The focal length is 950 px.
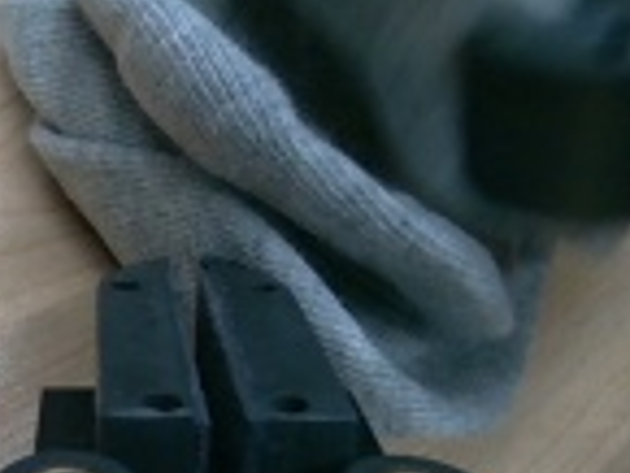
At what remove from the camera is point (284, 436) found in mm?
62

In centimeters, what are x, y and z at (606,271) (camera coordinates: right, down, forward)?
(4.6, 0.6, 16.8)

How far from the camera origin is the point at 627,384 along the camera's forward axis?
15.5 centimetres

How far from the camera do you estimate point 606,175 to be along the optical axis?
0.090 meters

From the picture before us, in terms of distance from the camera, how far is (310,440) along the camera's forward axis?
2.46 inches

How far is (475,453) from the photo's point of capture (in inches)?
5.13

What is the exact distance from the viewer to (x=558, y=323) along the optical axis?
156 mm

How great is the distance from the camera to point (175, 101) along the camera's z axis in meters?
0.089

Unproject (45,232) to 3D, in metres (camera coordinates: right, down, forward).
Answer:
(-0.035, -0.001, 0.118)

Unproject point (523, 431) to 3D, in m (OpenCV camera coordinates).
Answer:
(0.028, 0.027, 0.140)

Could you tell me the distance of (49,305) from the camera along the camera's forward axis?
11.3 cm

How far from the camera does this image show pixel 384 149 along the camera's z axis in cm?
11.0
